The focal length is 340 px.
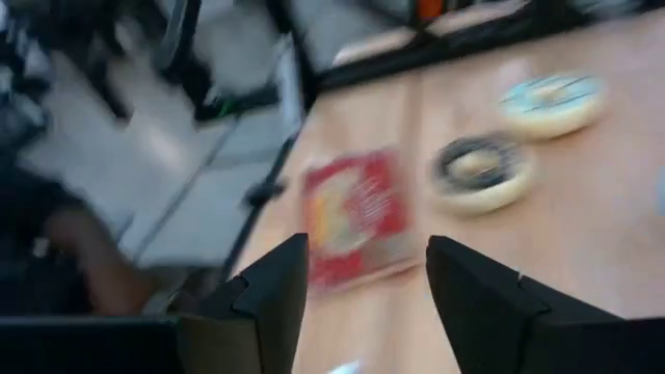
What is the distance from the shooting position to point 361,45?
2.054 ft

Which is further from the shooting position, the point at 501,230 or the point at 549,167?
the point at 549,167

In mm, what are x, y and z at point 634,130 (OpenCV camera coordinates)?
(260, -51, 287)

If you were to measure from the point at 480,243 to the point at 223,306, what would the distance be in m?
0.25

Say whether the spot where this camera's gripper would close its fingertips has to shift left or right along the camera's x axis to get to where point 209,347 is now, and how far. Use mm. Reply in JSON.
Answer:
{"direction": "left", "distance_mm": 26}

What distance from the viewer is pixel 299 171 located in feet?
1.43

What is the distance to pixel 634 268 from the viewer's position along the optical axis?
8.38 inches

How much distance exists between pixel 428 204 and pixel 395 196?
0.104ft

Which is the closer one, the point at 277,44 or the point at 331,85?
the point at 277,44

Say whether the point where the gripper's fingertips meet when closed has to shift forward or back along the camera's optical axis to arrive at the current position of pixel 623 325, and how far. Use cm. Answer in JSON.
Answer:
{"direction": "back", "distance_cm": 6.7}

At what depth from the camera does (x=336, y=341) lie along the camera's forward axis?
0.834ft

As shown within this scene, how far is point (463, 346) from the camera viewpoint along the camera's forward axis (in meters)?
0.08

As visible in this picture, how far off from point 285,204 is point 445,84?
26.8cm

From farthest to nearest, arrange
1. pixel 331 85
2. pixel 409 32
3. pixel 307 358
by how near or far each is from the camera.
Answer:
pixel 331 85 → pixel 409 32 → pixel 307 358

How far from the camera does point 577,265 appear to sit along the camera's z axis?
22.7cm

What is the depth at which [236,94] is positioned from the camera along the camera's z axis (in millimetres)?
661

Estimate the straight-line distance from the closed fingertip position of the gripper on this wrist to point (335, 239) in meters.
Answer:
0.20

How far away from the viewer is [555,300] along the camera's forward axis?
2.48 inches

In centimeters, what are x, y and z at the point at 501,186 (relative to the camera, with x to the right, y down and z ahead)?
(13.5, -0.2, 26.8)

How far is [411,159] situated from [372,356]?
21.0cm

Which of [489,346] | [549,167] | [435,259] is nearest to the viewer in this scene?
[489,346]

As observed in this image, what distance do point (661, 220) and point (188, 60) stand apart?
664 mm

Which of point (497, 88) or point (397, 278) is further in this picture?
point (497, 88)

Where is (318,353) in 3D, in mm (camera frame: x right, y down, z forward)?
(-11, 124, 252)

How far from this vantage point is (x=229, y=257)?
36.8cm

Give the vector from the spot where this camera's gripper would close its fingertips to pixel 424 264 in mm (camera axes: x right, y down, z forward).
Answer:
(64, 43, 163)

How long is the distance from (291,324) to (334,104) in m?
0.48
